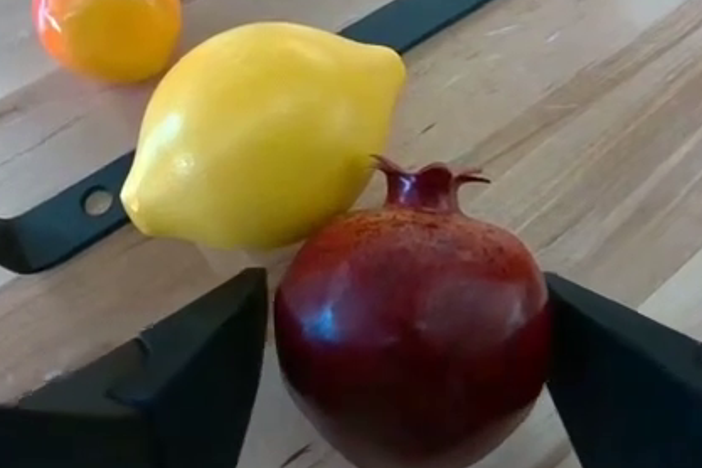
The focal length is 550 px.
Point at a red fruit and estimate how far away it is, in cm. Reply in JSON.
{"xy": [414, 319], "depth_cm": 8.2}
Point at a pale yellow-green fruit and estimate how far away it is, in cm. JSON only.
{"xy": [268, 115], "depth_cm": 9.9}
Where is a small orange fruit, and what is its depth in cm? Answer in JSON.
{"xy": [103, 0], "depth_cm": 11.8}
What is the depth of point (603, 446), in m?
0.08
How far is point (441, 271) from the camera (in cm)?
8.5
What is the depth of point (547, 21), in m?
0.15
